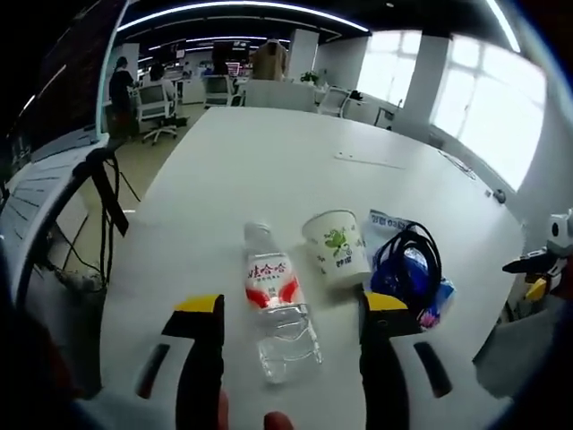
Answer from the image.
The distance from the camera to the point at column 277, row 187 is 346 mm.
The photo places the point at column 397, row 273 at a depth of 193 mm.
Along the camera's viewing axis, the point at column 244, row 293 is 189 mm out.
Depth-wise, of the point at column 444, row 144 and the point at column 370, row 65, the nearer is the point at column 444, row 144.
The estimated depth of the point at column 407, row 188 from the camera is 455 mm.
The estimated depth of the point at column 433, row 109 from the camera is 1956 mm.
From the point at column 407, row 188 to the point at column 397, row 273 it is 358 mm.
